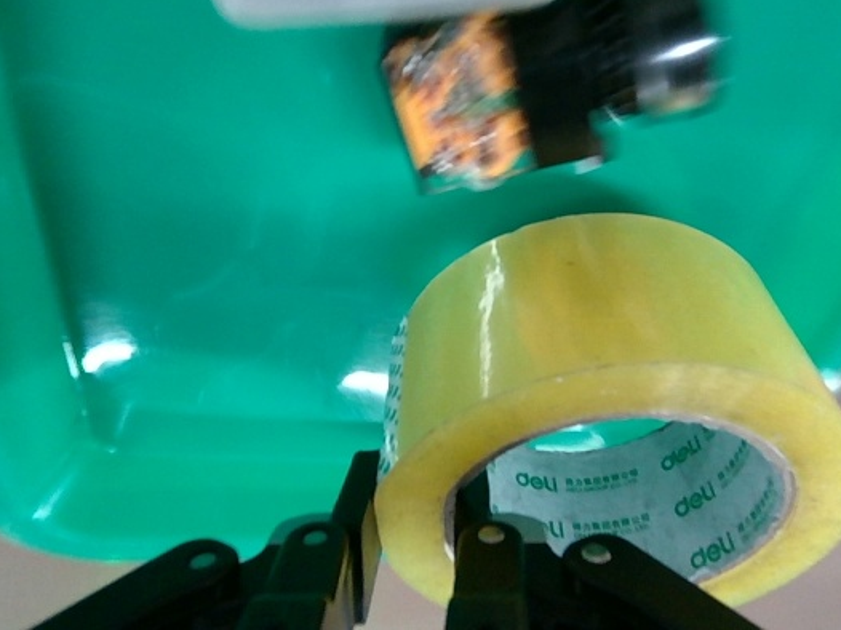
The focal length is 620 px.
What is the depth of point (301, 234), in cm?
17.4
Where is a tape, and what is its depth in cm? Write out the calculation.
Pixel: (576, 326)
Edges: (388, 407), (840, 410)
Apparent size = sqrt((840 - 388)^2 + (410 - 407)^2) = 452 px
True size ≈ 9.4 cm
Depth = focal length * true size / apparent size = 620 * 9.4 / 452 = 12.9 cm
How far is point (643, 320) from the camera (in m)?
0.117
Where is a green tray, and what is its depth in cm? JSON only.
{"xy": [192, 239], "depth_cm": 17.1}
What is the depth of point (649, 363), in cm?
11.0
